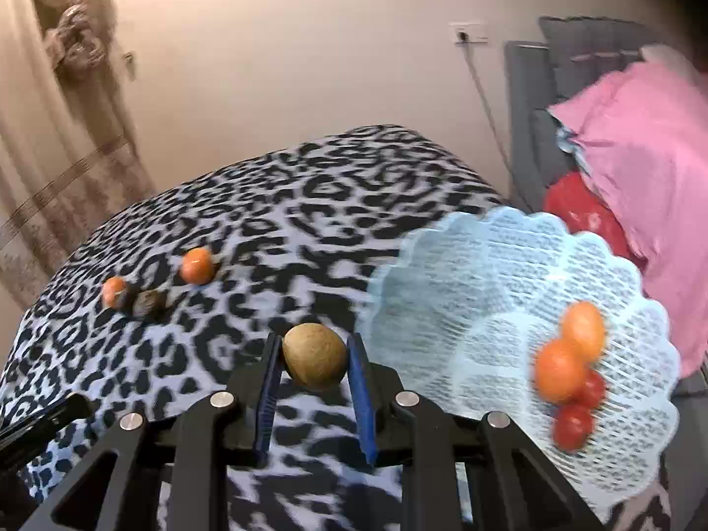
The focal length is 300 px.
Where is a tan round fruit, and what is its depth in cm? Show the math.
Pixel: (316, 354)
Edges: (314, 323), (314, 390)
Apparent span = 390 - 323 = 67 px
Physical span ≈ 2.7 cm
Depth = focal length * physical span / apparent span = 300 * 2.7 / 67 = 12.1 cm
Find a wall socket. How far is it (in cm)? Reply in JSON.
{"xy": [474, 37], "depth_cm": 83.2}
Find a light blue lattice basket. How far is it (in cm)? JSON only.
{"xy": [474, 292], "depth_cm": 20.2}
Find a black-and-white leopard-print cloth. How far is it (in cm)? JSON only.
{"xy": [299, 226], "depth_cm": 34.2}
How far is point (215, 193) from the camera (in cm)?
49.2
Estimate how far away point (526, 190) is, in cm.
108.3
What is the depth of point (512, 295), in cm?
19.5
